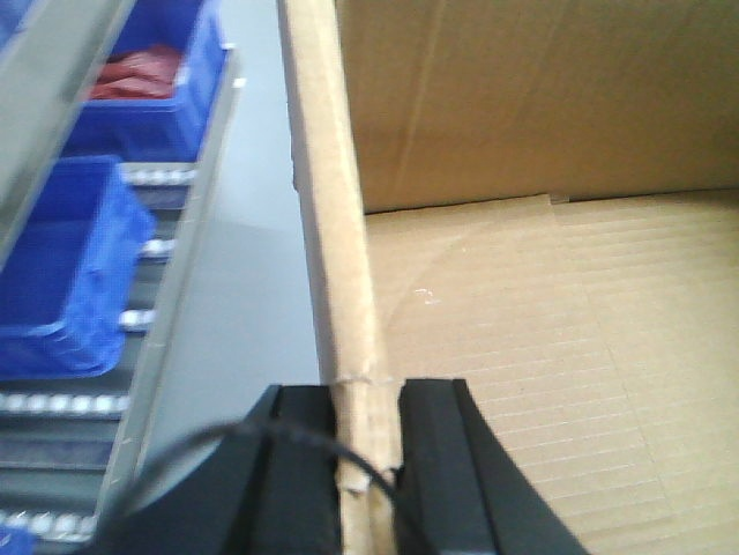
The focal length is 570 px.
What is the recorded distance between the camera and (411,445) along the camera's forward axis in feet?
0.29

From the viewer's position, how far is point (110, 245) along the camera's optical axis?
894mm

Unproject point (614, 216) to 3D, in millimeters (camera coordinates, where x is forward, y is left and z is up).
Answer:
(342, -155, 20)

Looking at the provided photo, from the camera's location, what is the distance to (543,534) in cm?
7.0

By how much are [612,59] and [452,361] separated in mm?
172

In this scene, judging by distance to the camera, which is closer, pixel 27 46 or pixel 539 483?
pixel 539 483

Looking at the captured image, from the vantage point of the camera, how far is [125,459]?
841 mm

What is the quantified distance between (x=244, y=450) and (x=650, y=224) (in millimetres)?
336

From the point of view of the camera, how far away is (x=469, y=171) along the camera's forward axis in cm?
29.7

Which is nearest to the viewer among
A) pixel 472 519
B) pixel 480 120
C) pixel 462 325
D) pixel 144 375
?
pixel 472 519

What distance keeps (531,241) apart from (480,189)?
0.05m

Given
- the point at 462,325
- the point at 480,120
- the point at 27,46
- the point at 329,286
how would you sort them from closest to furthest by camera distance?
the point at 329,286 → the point at 480,120 → the point at 462,325 → the point at 27,46

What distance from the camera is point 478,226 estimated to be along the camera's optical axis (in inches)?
13.07

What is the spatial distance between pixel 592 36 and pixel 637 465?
0.685 ft

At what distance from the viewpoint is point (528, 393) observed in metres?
0.28

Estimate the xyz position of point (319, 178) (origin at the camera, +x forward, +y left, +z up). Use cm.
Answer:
(10.1, 0.6, 1.3)

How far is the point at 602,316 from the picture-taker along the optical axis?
317 mm

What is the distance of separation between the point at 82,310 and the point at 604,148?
777 mm

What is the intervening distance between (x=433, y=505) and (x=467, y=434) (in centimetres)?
1.6

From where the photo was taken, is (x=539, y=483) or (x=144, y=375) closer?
(x=539, y=483)

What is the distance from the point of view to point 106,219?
888 millimetres

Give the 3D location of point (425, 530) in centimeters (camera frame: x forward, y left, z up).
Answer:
(7.3, -0.9, -3.5)
